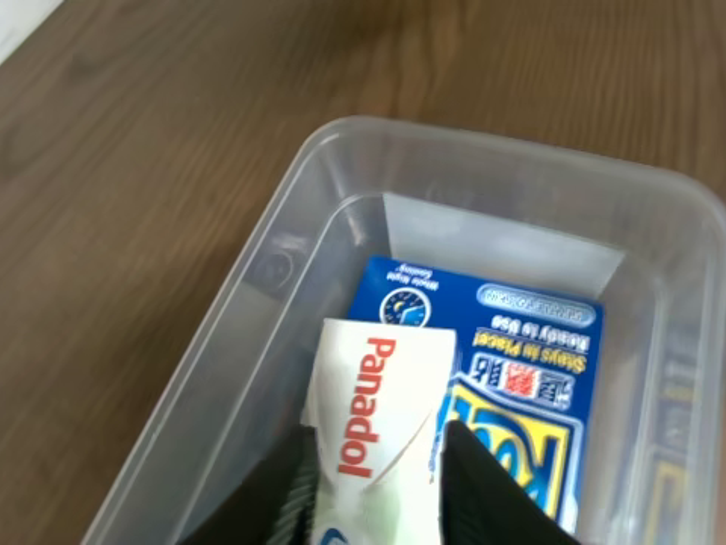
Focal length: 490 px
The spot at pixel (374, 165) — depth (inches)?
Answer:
About 7.0 in.
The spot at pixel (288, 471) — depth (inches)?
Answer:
About 2.9 in.
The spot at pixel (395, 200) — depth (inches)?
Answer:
About 7.5 in.
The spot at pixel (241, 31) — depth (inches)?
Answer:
About 14.4 in.
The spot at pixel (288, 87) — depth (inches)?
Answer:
About 12.9 in.
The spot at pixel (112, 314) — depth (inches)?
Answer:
About 10.5 in.
